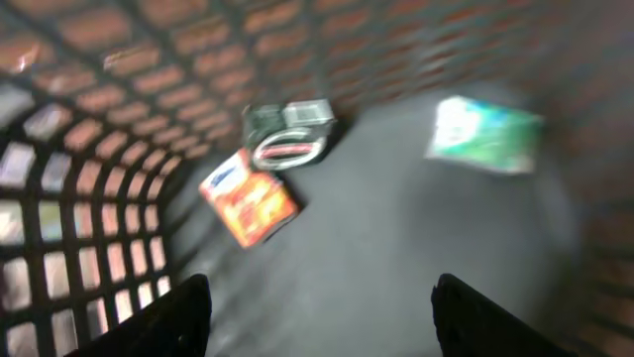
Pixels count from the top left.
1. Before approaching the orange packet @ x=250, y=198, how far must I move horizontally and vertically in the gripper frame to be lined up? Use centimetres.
Move the gripper 5.9 centimetres left and 6.5 centimetres down.
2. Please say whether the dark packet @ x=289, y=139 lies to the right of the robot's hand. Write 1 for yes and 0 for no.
0
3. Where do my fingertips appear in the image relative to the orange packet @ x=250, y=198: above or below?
In the image, the fingertips are below the orange packet @ x=250, y=198.
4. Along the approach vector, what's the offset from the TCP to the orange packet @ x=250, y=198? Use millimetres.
Looks like 171 millimetres.
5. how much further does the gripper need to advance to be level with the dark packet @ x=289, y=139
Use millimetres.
177 millimetres more.
